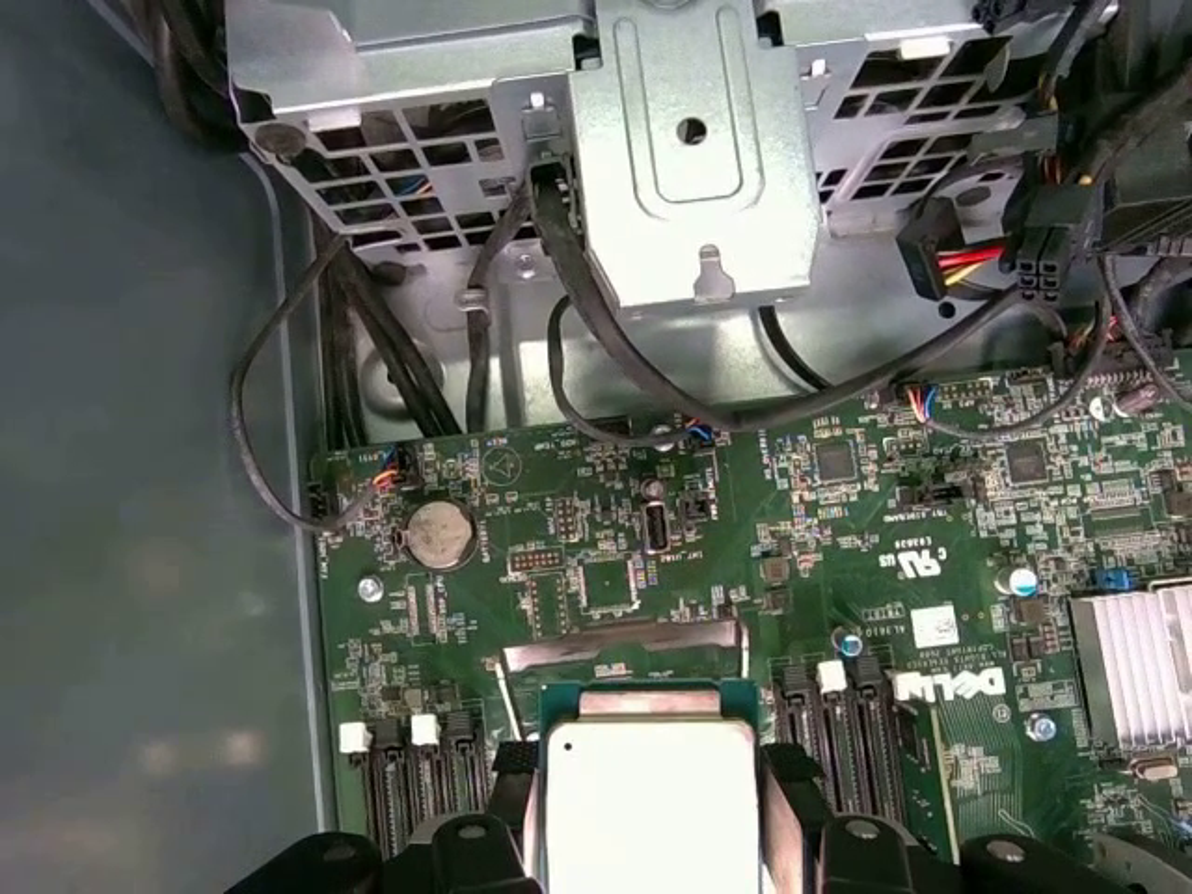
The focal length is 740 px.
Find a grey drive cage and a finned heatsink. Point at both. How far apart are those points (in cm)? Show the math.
Grey drive cage: pixel (690, 168), depth ≈ 15.2 cm
Finned heatsink: pixel (1135, 663), depth ≈ 20.7 cm
Gap in the image plane ≈ 17.9 cm
Depth gap = 20.7 - 15.2 = 5.5 cm
Distance = √(gap in the image plane² + depth gap²) = √(17.9² + 5.5²) = 18.7 cm
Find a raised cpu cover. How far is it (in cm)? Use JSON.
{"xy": [682, 637], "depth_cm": 17.7}
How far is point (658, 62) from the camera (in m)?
0.154
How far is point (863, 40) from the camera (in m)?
0.157
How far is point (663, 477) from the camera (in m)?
0.227
